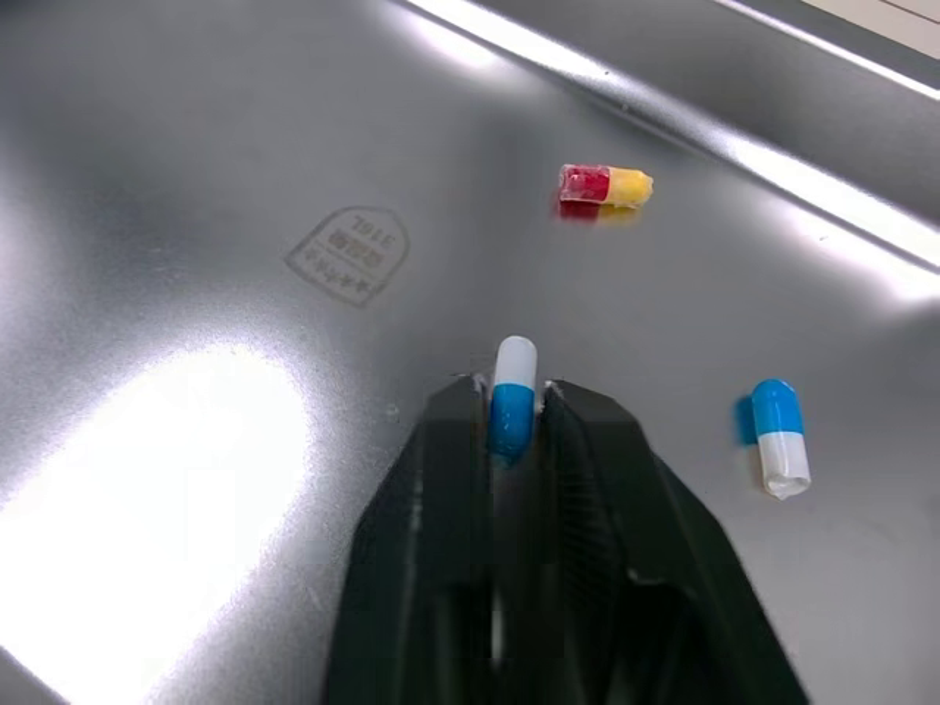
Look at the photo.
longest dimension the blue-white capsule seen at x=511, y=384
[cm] About 2.3 cm
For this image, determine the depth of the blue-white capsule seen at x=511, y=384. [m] About 0.101 m
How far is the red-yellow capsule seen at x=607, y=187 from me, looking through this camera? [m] About 0.122 m
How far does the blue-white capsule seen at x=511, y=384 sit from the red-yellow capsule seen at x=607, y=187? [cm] About 5.1 cm
